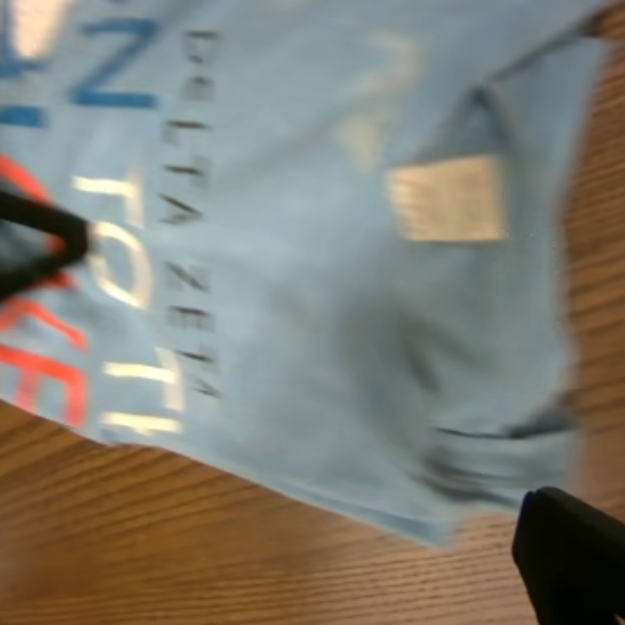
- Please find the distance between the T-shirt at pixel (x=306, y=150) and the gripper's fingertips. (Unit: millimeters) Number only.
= 151
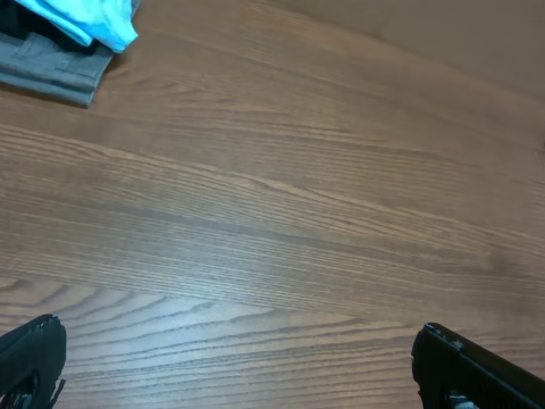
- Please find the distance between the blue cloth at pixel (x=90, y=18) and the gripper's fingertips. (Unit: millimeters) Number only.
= 420
